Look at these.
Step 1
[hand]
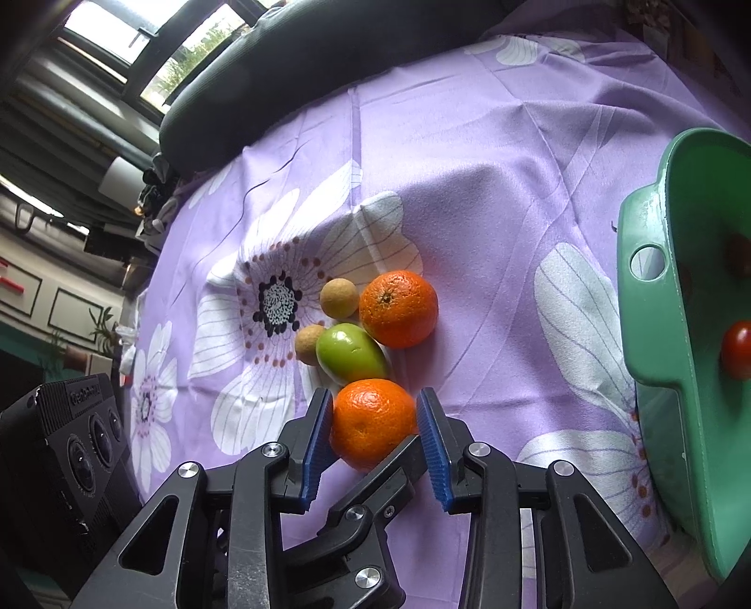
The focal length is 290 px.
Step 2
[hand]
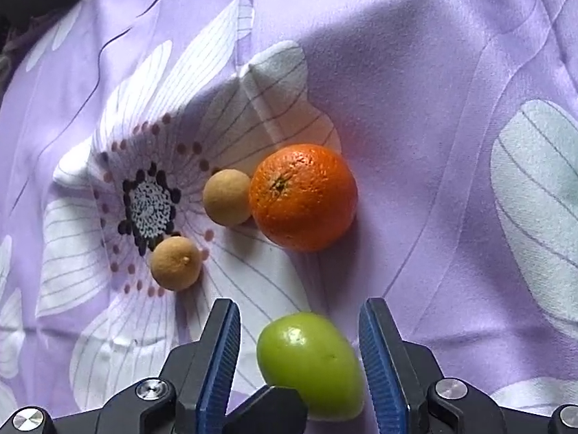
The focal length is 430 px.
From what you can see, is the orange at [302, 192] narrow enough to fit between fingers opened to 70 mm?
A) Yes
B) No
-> A
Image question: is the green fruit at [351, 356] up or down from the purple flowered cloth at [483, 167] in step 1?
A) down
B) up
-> A
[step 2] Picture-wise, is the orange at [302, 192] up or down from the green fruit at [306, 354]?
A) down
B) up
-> B
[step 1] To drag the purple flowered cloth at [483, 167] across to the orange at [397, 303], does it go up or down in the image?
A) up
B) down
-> B
